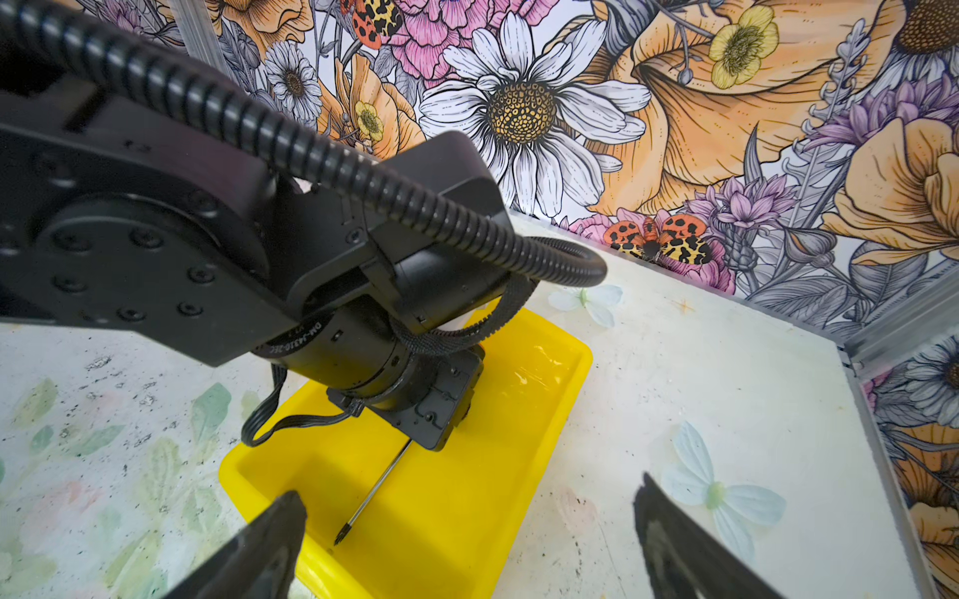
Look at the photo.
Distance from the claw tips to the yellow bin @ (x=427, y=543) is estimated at 0.21 m.
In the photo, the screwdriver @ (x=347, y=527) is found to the left of the gripper.
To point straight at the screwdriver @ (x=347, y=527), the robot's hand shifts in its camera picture down.
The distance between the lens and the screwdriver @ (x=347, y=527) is 0.26 m.
